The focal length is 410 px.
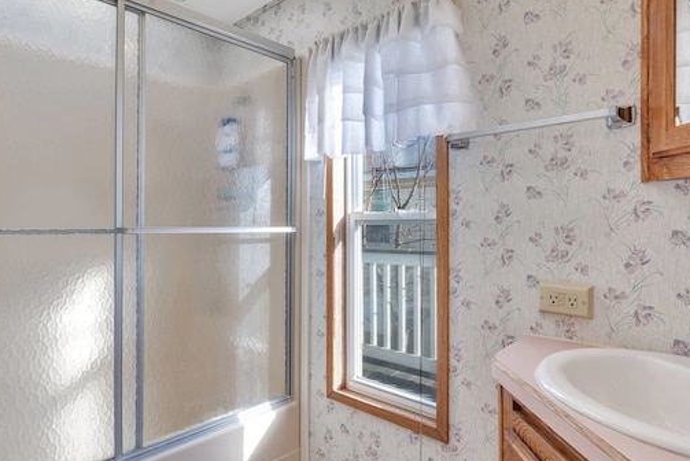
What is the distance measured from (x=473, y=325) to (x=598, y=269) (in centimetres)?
42

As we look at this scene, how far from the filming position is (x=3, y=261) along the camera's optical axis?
115cm

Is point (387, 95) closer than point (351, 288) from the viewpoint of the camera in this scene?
Yes

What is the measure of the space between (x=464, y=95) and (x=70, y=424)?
5.31 feet

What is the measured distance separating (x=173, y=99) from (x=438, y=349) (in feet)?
4.38

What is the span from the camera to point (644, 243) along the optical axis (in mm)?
1081

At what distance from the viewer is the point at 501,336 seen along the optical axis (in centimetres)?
131

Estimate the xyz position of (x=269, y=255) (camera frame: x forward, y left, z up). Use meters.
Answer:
(1.86, 0.35, -0.12)

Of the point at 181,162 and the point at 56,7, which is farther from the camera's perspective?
the point at 181,162

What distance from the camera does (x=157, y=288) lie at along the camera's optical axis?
1.48 metres

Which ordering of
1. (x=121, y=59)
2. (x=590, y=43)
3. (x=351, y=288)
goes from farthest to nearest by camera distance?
(x=351, y=288)
(x=121, y=59)
(x=590, y=43)

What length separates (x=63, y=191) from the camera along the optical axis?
1.26m

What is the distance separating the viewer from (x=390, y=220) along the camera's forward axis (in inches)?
67.9

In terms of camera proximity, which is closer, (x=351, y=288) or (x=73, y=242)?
(x=73, y=242)

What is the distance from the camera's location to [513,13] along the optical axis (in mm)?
1301

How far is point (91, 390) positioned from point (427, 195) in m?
1.35

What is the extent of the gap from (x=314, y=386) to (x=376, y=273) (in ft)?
1.97

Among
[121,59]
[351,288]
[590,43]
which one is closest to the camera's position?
[590,43]

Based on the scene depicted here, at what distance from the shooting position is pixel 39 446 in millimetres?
1203

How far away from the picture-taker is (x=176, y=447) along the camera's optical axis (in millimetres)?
1473

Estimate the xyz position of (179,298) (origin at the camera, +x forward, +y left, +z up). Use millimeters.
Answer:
(1541, 636, -261)

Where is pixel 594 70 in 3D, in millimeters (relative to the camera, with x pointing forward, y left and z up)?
(1151, -692, 443)

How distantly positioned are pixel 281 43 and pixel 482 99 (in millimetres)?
1151
